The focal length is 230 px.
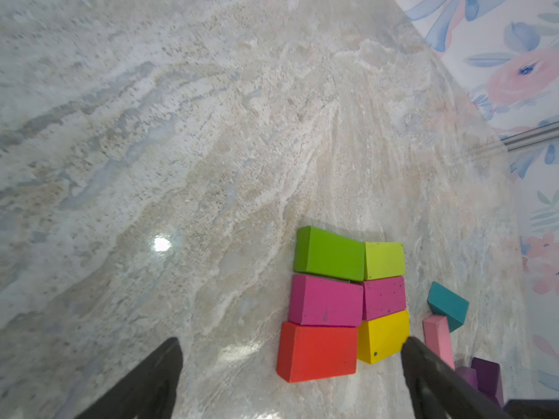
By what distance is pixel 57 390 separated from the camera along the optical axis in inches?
3.79

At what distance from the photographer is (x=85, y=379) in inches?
3.97

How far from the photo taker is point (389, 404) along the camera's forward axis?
200 mm

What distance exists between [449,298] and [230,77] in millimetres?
311

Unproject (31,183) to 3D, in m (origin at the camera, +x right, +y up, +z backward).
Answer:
(-0.100, 0.010, -0.102)

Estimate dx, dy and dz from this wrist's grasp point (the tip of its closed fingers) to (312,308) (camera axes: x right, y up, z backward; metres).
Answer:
(0.016, -0.009, -0.058)

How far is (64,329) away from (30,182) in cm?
5.8

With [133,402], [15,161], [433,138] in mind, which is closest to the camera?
[133,402]

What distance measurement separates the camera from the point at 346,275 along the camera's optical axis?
0.570 feet

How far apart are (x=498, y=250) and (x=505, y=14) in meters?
0.38

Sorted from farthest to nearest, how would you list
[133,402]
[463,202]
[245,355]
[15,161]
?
[463,202] > [245,355] > [15,161] > [133,402]

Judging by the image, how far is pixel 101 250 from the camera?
0.362 feet

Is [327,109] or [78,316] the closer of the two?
[78,316]

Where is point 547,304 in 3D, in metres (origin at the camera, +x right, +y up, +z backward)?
(0.640, -0.212, -0.517)

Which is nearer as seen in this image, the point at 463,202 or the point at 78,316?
the point at 78,316

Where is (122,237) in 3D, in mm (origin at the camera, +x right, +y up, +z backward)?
(-74, -13, -115)

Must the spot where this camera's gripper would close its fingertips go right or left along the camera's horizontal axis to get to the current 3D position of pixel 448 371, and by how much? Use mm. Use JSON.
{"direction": "right", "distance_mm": 47}

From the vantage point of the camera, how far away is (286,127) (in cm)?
18.1

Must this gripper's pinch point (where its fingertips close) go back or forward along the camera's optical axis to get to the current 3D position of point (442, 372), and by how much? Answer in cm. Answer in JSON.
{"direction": "back", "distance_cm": 2.6}

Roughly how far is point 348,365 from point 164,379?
12.9cm

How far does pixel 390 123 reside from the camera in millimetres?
270

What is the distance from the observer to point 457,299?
0.855 feet

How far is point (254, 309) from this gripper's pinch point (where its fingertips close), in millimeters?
56

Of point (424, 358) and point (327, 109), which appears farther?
point (327, 109)

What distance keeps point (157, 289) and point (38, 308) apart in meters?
0.04

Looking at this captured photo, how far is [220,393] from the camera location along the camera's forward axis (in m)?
0.13

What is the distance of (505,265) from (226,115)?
600 millimetres
